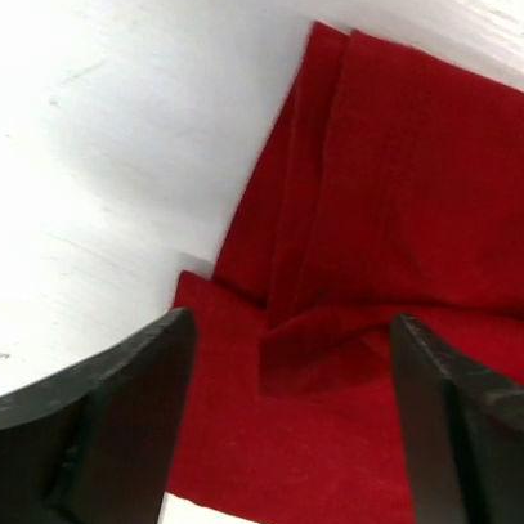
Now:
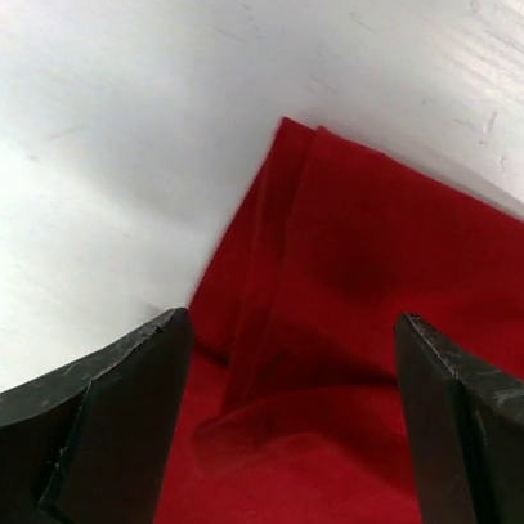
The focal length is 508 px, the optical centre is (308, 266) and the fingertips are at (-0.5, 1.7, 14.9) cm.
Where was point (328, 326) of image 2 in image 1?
[371, 251]
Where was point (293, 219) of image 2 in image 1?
[330, 133]
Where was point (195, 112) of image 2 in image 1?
[219, 30]
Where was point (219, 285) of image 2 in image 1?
[254, 220]
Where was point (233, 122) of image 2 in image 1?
[261, 36]
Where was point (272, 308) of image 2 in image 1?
[309, 238]
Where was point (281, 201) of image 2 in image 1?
[316, 114]
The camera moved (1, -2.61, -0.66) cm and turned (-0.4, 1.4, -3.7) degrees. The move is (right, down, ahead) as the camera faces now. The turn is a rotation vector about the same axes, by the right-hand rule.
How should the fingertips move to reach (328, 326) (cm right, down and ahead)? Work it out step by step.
Match in image 1: (371, 251)
Lens distortion: small
With the camera's turn undone = (371, 251) rotated by (0.4, -1.4, 3.7) degrees = (359, 251)
Parallax in y = 251 − 326 = -75 px
Pixels from centre = 251 − 266 = -15 px
Depth = (focal length × move down − pixels from centre × move ahead) ÷ parallax = (508 × (-2.61) − (-15) × (-0.66)) ÷ (-75) = (-1325.88 − 9.9) ÷ (-75) = -1335.78 ÷ (-75) = 17.8 cm
Right of the camera = (x − centre x) × depth ÷ focal length = (328 − 308) × 17.8 ÷ 508 = 0.7 cm
Down from the camera = (y − centre y) × depth ÷ focal length = (326 − 266) × 17.8 ÷ 508 = 2.1 cm
Offset = (right, down, depth) − fingertips = (0.7, 2.1, 17.8) − (-0.5, 1.7, 14.9) = (1.2, 0.4, 2.9) cm
Between the fingers? no
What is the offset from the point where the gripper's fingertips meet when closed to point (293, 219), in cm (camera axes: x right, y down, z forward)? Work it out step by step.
Match in image 1: (330, 133)
Lens distortion: small
With the camera's turn undone = (330, 133) rotated by (0.4, -1.4, 3.7) degrees = (326, 131)
Parallax in y = 131 − 219 = -88 px
Pixels from centre = 131 − 266 = -135 px
Depth = (focal length × move down − pixels from centre × move ahead) ÷ parallax = (508 × (-2.61) − (-135) × (-0.66)) ÷ (-88) = (-1325.88 − 89.1) ÷ (-88) = -1414.98 ÷ (-88) = 16.1 cm
Right of the camera = (x − centre x) × depth ÷ focal length = (293 − 308) × 16.1 ÷ 508 = -0.5 cm
Down from the camera = (y − centre y) × depth ÷ focal length = (219 − 266) × 16.1 ÷ 508 = -1.5 cm
Offset = (right, down, depth) − fingertips = (-0.5, -1.5, 16.1) − (-0.5, 1.7, 14.9) = (0.0, -3.2, 1.2) cm
Between the fingers? no
